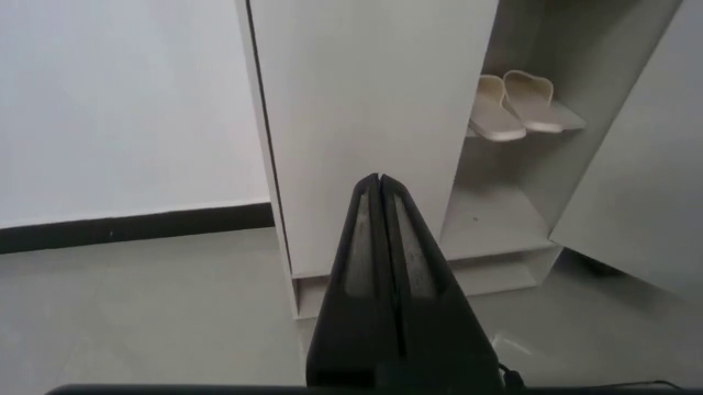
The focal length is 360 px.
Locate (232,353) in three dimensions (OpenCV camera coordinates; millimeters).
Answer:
(-214, 276, 650)

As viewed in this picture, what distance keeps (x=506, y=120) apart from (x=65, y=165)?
80.3 cm

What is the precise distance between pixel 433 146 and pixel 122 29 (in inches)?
20.30

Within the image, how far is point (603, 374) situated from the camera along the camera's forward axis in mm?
639

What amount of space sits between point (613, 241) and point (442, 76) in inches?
17.40

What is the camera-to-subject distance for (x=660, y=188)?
510mm

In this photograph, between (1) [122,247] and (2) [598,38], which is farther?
(1) [122,247]

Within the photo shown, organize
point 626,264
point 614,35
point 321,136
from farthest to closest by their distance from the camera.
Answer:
point 626,264 → point 614,35 → point 321,136

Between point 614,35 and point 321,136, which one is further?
point 614,35

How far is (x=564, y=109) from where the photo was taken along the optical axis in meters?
0.60

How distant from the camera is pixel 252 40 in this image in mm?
332

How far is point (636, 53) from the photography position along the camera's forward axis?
0.47 meters

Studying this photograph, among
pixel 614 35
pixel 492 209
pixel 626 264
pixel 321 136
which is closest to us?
pixel 321 136

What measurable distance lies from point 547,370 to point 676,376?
241 millimetres

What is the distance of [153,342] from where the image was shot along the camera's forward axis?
2.167 feet

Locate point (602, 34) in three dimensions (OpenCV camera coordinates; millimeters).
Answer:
(371, -247, 519)

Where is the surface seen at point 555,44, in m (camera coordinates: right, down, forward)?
(0.359, -0.276, 0.618)

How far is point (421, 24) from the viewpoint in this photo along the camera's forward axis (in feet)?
1.16

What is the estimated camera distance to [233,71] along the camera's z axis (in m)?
0.62

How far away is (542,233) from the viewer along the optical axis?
2.227 ft

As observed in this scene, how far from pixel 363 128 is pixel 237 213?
0.49 meters

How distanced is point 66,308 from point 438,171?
30.06 inches

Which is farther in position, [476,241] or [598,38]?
[476,241]
